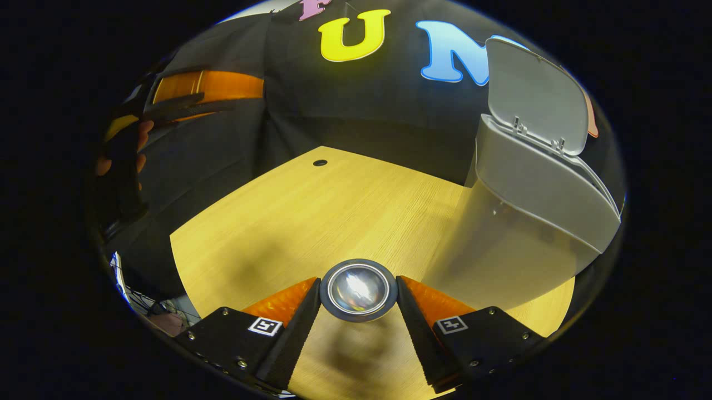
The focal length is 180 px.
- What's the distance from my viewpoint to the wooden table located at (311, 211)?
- 40.7 cm.
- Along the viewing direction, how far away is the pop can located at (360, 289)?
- 12.2 cm.
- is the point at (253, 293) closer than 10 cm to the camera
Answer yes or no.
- No.
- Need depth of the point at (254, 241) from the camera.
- 33.4 cm.
